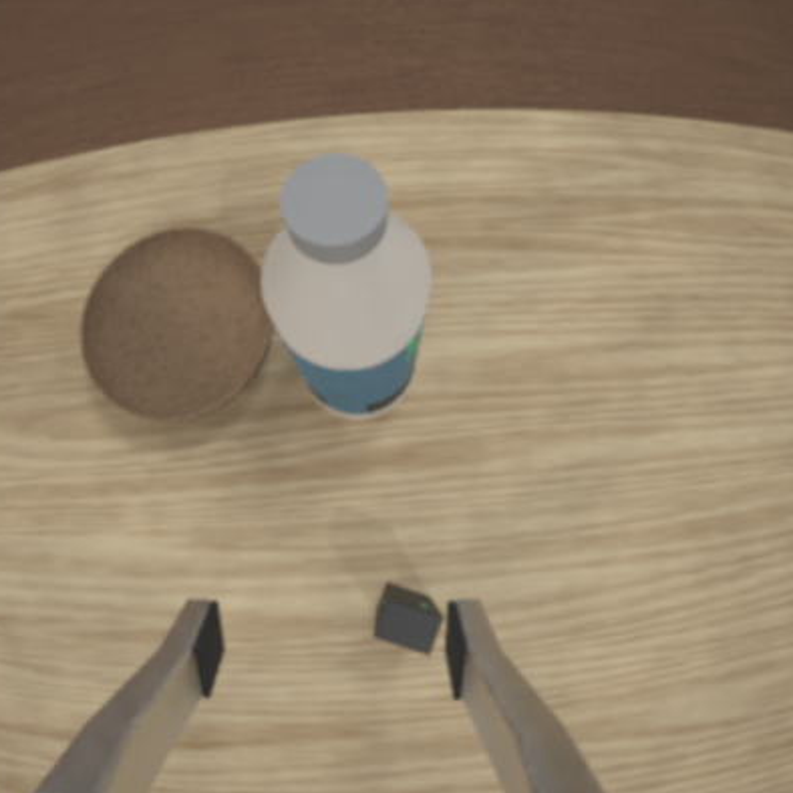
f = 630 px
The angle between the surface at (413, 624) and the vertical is 90°.
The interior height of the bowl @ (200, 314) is 0.031 metres.
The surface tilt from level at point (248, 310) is 33°.
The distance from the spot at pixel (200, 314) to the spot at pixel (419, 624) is 0.215 metres.
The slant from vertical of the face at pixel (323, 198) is 90°.
